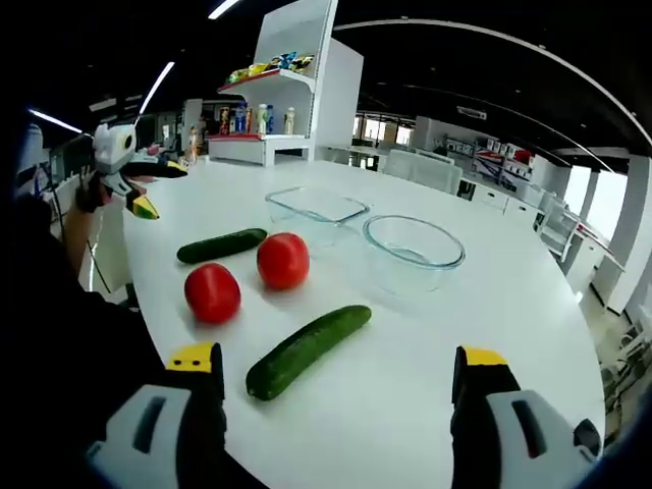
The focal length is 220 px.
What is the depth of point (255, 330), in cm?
21.5
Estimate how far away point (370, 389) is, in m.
0.169
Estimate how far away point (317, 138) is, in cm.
271.9
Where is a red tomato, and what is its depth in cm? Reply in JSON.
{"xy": [283, 260], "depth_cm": 25.4}
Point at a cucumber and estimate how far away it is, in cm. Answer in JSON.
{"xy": [295, 354], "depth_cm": 16.8}
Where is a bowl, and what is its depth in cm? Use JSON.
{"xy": [409, 270], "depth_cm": 27.1}
